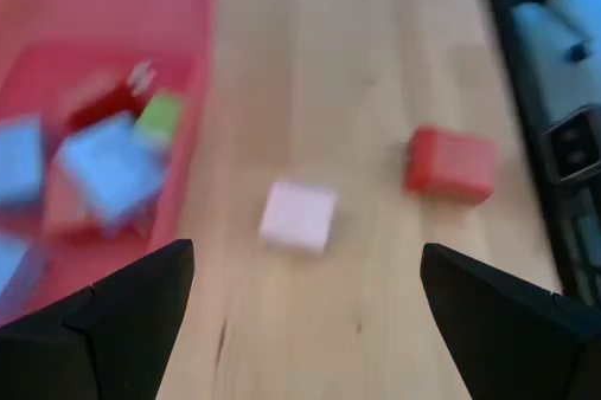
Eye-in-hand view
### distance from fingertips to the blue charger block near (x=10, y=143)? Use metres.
The fingertips are 0.251m from the blue charger block near (x=10, y=143).

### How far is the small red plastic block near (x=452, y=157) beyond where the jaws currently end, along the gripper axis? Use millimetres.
Estimated 169mm.

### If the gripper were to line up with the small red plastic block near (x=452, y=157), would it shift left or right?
Going by the photo, right.

